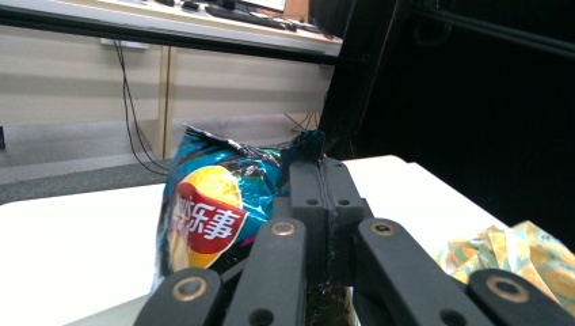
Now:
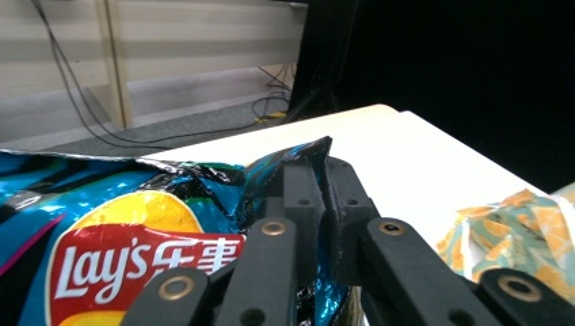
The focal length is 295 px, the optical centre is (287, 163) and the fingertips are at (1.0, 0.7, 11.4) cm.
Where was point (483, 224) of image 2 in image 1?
[461, 250]
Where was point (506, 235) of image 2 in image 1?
[474, 255]
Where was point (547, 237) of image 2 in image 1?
[495, 252]
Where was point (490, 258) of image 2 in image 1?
[460, 270]
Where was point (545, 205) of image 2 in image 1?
[497, 232]
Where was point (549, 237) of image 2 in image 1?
[497, 251]
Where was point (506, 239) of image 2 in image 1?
[473, 257]
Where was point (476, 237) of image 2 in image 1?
[454, 257]
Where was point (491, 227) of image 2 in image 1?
[466, 251]
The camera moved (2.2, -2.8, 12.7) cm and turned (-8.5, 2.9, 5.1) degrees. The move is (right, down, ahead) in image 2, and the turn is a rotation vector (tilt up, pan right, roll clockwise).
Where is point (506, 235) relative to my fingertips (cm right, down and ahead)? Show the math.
Match in image 1: (474, 255)
Lens distortion: small
With the camera's turn undone = (474, 255) rotated by (8.5, -2.9, -5.1) degrees = (454, 192)
Shift in x = 454 - 506 = -52 px
Pixels from centre = 454 - 287 = 167 px
Depth = (focal length * move right - pixels from centre * move ahead) / shift = (295 * 2.2 - 167 * 12.7) / (-52) = (649 - 2120.9) / (-52) = -1471.9 / (-52) = 28.3 cm
Right of the camera ~ 21.2 cm
Down from the camera ~ 7.0 cm
Offset = (right, down, depth) - fingertips = (21.2, 7.0, 28.3) - (1.0, 0.7, 11.4) = (20.2, 6.3, 16.9) cm
Between the fingers? no
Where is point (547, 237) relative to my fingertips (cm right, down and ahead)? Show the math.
Match in image 1: (495, 252)
Lens distortion: small
With the camera's turn undone = (495, 252) rotated by (8.5, -2.9, -5.1) degrees = (473, 187)
Shift in x = 473 - 547 = -74 px
Pixels from centre = 473 - 287 = 186 px
Depth = (focal length * move right - pixels from centre * move ahead) / shift = (295 * 2.2 - 186 * 12.7) / (-74) = (649 - 2362.2) / (-74) = -1713.2 / (-74) = 23.2 cm
Right of the camera = (x - centre x) * depth / focal length = (547 - 287) * 23.2 / 295 = 20.4 cm
Down from the camera = (y - centre y) * depth / focal length = (237 - 163) * 23.2 / 295 = 5.8 cm
Offset = (right, down, depth) - fingertips = (20.4, 5.8, 23.2) - (1.0, 0.7, 11.4) = (19.4, 5.1, 11.8) cm
Between the fingers? no
